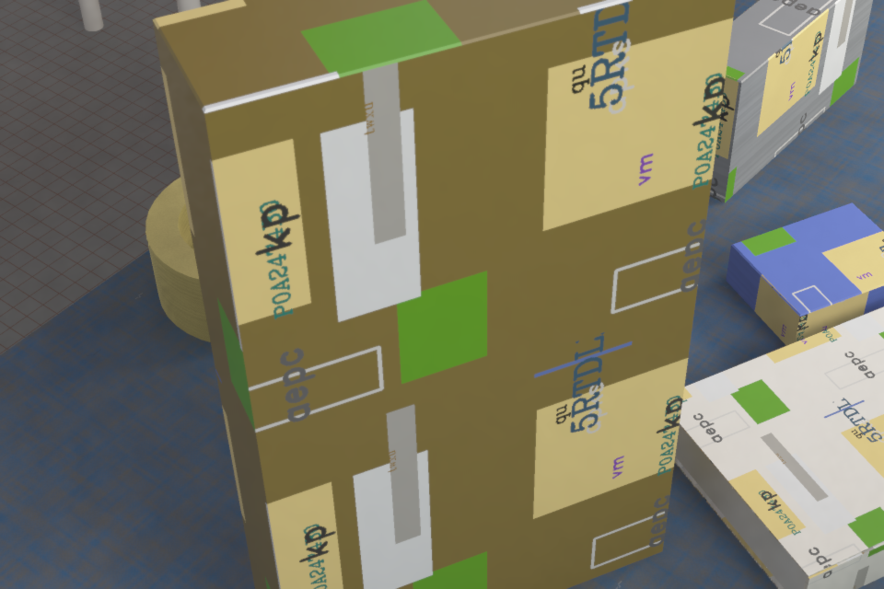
If I drew a straight line from the box at 783,79 to point 701,18, how long would it be?
(A) 1208 mm
(B) 239 mm
(C) 704 mm
(D) 410 mm
D
Distance of point 242,496 from the lens?
(A) 2719 mm
(B) 631 mm
(C) 1310 mm
(D) 304 mm
B
depth check: point 376,547 vs the box at 783,79, which is farther
(A) the box at 783,79
(B) point 376,547
A
I need to know which of point 366,512 and point 714,485 is farther from the camera.
(A) point 714,485
(B) point 366,512
A
Point 701,18 — depth?
(A) 763 mm
(B) 500 mm
B
Could you work out the distance between point 532,244 and point 376,547?
(A) 249 mm
(B) 100 mm
(C) 158 mm
C
Depth estimate for point 147,575, please.
(A) 707 mm
(B) 1498 mm
(C) 3173 mm
A
What's the z-distance of point 532,244 from the camera?
(A) 1051 mm
(B) 536 mm
(C) 139 mm
(D) 273 mm
B
